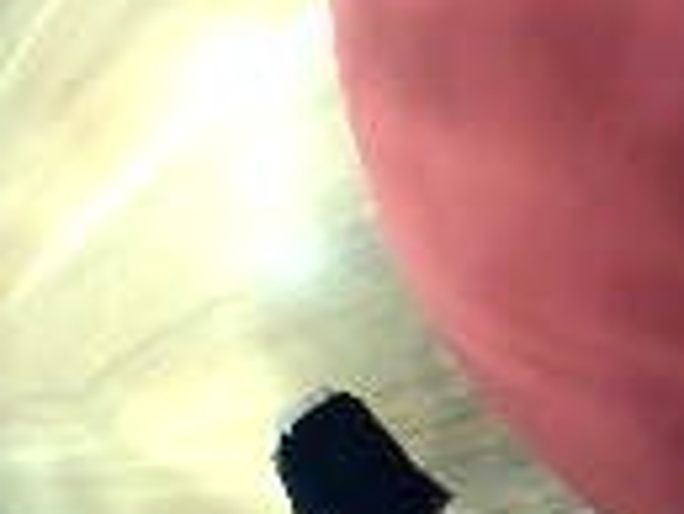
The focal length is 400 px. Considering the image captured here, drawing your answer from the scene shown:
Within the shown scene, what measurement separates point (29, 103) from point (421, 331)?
266 mm

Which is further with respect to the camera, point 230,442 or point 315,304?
point 230,442

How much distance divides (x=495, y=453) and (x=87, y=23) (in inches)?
10.10

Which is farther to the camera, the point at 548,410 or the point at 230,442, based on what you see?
the point at 230,442

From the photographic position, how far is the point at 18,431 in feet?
0.84

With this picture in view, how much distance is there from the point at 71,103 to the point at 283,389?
7.07 inches

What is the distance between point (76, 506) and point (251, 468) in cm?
19.7

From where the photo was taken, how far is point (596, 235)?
0.076 ft

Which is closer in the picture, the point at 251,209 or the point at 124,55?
the point at 251,209

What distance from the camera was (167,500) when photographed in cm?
16.4

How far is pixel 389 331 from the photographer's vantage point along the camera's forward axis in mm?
108

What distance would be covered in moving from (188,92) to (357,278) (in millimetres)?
93

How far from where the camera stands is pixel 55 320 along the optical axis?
0.20m

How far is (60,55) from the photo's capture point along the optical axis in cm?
18.1

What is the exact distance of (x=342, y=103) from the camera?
109 mm

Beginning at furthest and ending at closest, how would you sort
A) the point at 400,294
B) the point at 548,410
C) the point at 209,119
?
the point at 209,119 → the point at 400,294 → the point at 548,410

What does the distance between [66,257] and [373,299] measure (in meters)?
0.17

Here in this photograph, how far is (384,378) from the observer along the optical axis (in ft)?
0.36

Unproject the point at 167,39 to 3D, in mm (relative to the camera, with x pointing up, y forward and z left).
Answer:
(87, 139, 70)

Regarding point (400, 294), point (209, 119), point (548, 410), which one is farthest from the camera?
point (209, 119)

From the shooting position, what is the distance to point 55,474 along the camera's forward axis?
8.95 inches

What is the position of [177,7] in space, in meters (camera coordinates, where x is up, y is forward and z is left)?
(0.099, 0.136, 0.066)

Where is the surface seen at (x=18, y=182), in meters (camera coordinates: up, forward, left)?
(0.046, 0.212, 0.209)
